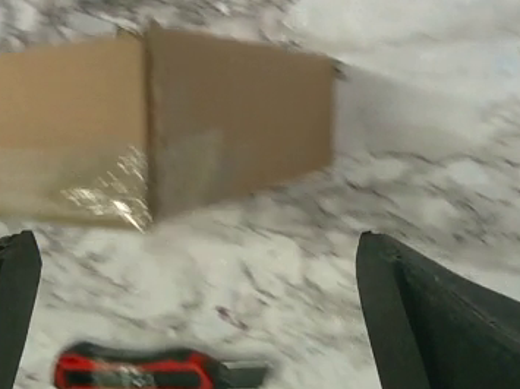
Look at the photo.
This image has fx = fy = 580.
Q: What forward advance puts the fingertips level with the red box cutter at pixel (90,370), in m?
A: 0.080
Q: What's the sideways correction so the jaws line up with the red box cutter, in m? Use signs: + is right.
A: -0.087
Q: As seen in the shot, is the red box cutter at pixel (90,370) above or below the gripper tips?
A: below
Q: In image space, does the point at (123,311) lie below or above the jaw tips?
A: below
